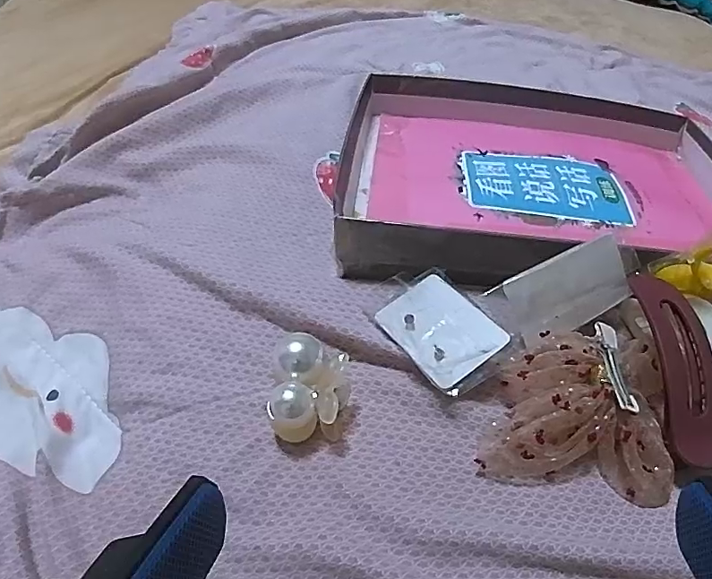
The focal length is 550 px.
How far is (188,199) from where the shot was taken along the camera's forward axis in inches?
14.70

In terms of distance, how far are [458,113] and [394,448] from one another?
0.332 metres

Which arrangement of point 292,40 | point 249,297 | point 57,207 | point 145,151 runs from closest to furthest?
1. point 249,297
2. point 57,207
3. point 145,151
4. point 292,40

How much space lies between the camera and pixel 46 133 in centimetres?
41.3

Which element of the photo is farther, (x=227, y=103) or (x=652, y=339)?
(x=227, y=103)

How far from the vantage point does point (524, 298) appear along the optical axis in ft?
0.859

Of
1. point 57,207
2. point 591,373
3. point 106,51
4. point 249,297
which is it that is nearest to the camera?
point 591,373

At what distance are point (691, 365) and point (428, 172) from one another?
0.236 m

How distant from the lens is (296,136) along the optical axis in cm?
42.6

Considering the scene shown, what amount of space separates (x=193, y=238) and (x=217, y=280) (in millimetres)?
52

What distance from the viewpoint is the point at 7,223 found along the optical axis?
36.1 centimetres

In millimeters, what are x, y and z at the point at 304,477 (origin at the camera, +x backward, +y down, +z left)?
(-223, 78, 23)

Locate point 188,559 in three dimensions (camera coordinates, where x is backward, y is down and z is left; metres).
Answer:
(-0.092, 0.050, 0.034)

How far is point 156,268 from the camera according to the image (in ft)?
1.020

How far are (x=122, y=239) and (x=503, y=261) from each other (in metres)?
0.239

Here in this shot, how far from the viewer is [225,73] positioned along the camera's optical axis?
534mm

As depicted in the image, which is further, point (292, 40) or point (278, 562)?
point (292, 40)

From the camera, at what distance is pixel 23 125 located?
522 millimetres

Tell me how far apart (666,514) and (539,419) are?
76 millimetres

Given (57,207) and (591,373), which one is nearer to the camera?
(591,373)

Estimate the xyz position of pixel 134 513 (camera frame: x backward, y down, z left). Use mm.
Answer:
(-214, 94, 100)

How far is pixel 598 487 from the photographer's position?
0.690ft

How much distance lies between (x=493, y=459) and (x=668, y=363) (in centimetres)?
9.3
